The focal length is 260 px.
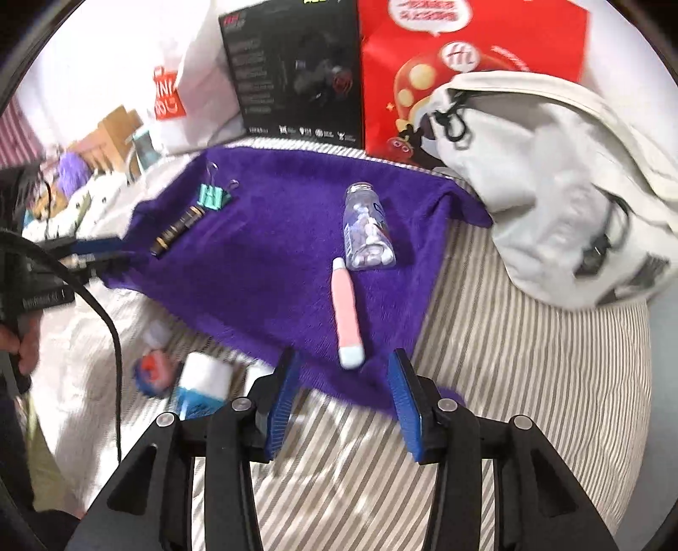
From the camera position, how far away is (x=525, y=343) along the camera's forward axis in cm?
17.6

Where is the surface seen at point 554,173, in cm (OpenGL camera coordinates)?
(13.4, 7.3, -11.3)

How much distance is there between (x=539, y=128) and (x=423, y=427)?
18.9cm

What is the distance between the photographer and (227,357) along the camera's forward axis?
18.9 centimetres

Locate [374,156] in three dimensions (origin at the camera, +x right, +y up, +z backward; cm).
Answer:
(3.9, 17.0, -30.3)

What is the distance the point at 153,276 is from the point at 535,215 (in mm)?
361

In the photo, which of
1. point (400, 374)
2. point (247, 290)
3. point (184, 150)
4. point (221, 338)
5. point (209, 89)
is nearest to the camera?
point (400, 374)

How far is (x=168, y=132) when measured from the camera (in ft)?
1.038

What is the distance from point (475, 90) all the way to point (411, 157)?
14.8cm

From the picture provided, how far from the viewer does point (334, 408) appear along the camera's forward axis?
0.166 meters

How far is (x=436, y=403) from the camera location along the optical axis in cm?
7.5

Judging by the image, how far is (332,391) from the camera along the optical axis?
139 mm

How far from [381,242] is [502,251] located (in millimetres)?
113

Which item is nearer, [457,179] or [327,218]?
[327,218]

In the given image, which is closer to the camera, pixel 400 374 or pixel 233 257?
pixel 400 374

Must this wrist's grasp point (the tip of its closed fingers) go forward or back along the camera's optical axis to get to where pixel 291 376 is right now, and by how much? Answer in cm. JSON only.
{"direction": "back", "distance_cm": 3.6}

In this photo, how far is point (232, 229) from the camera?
253 millimetres

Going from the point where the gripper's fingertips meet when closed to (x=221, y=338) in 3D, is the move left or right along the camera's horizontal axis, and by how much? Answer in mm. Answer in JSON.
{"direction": "left", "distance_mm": 84}

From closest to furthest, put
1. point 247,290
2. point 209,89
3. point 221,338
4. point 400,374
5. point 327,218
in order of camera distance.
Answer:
point 400,374 < point 221,338 < point 247,290 < point 327,218 < point 209,89

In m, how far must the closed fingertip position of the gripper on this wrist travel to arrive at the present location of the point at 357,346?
0.043

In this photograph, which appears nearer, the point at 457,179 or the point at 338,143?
the point at 457,179

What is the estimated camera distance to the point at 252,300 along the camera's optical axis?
0.685ft

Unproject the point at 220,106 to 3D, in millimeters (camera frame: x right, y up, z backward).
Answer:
(-198, 292, -307)

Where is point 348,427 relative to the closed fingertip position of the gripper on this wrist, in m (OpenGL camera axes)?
(0.001, -0.057, -0.029)

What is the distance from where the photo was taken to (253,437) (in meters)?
0.062

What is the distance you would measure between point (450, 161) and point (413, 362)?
0.160m

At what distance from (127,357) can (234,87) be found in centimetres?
39.7
